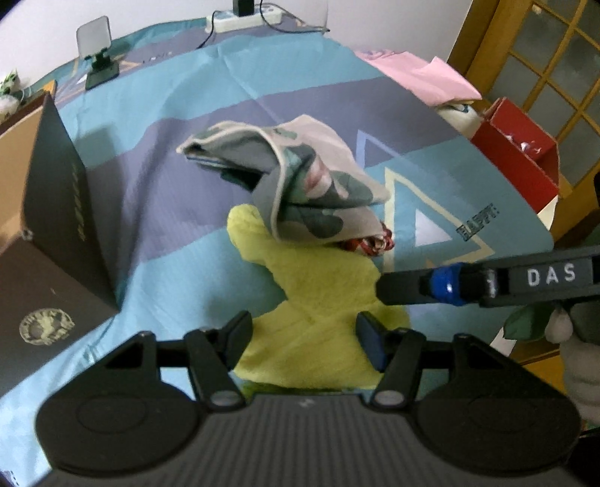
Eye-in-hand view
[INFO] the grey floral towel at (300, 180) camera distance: 17.8 cm.
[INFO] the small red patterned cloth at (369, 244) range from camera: 21.0 cm.
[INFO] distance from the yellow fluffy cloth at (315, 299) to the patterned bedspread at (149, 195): 17.6 cm.
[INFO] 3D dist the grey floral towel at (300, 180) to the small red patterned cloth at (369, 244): 7.4 cm.
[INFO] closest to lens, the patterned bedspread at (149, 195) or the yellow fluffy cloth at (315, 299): The yellow fluffy cloth.
